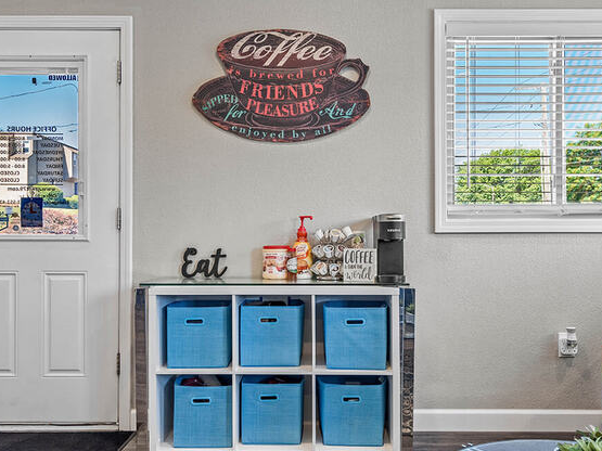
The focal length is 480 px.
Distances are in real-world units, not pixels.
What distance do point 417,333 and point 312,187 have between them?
920mm

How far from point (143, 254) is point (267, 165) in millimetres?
777

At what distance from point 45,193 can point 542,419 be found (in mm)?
2779

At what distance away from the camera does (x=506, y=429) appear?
7.86 feet

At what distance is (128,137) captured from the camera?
95.9 inches

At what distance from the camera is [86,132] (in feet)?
8.04

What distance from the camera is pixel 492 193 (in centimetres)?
249

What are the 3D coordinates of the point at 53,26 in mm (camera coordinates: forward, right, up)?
(2441, -1255, 1010)

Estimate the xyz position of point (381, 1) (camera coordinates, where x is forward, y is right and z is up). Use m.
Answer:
(2.44, 0.41, 1.14)

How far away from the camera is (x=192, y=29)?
245cm

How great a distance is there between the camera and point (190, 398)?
2.12m

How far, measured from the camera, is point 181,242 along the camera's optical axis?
8.03 feet

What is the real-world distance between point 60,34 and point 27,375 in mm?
1750

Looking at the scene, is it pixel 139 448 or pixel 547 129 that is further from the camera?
pixel 547 129

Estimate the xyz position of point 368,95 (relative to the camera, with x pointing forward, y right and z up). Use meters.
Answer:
(2.44, 0.34, 0.66)

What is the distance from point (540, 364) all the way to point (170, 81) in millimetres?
2370

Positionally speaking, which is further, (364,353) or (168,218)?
(168,218)

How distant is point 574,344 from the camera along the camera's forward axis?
2.38 m

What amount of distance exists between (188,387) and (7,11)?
6.86ft

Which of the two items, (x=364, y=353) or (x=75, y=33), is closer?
(x=364, y=353)

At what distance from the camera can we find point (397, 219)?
2179 millimetres
